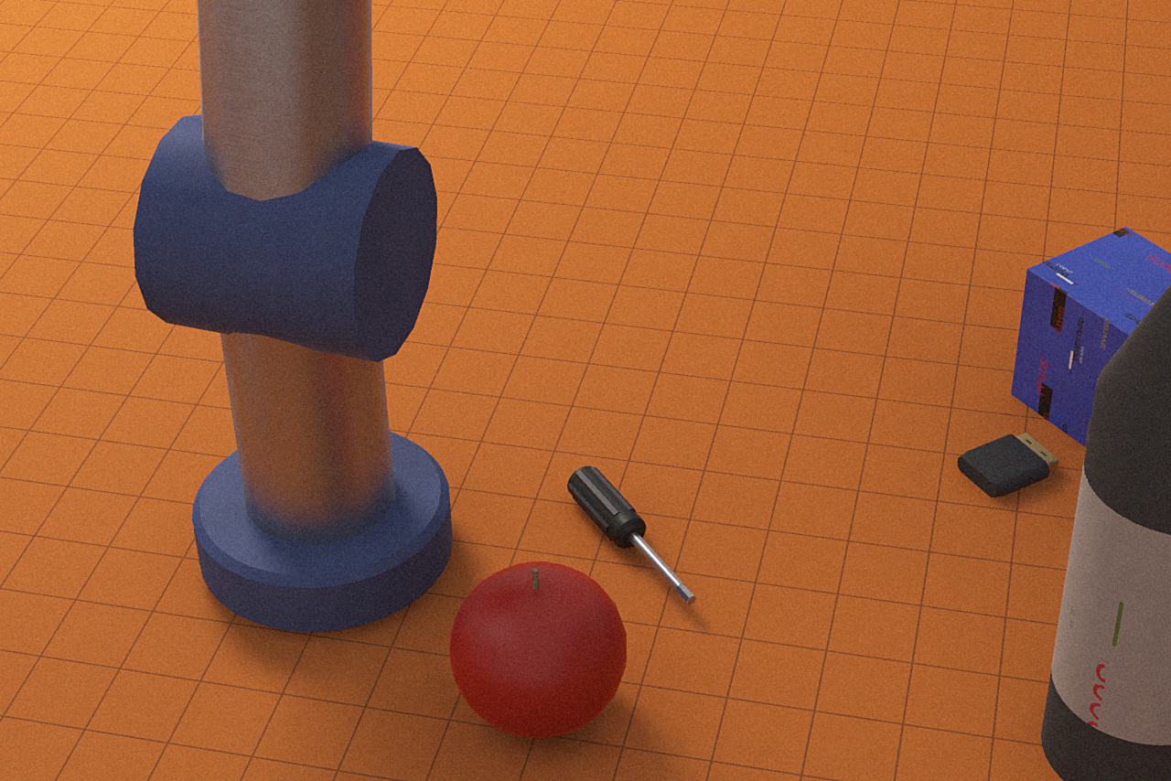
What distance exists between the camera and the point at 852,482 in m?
1.057

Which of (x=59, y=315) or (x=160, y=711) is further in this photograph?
(x=59, y=315)

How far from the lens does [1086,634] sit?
2.776 feet

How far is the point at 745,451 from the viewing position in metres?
1.079

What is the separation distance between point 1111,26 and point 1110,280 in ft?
1.466

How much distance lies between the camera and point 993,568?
1.004m

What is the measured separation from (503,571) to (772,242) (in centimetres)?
39.0

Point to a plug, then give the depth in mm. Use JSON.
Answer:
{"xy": [1007, 465], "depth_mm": 1050}

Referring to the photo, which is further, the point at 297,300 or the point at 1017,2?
the point at 1017,2

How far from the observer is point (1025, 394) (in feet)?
3.616

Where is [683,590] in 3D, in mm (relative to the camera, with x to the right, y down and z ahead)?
(45, 92, 978)

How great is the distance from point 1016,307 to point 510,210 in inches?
11.98

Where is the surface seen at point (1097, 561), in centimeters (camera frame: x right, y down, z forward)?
(19.9, 6.6, 82.4)

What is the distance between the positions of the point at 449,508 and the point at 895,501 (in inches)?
8.69

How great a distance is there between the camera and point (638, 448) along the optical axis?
108.2 cm

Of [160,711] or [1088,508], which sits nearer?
[1088,508]

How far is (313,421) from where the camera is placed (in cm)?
93.1

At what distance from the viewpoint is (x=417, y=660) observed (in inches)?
37.82
